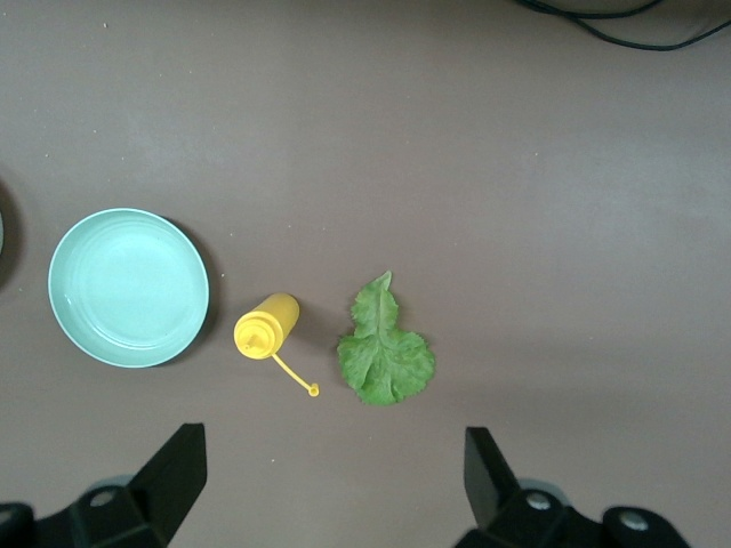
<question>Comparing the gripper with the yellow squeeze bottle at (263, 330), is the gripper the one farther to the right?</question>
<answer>yes</answer>
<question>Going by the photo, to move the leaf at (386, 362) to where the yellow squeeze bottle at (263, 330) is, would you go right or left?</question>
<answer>left</answer>
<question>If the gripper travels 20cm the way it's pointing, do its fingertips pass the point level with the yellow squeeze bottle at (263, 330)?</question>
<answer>no</answer>
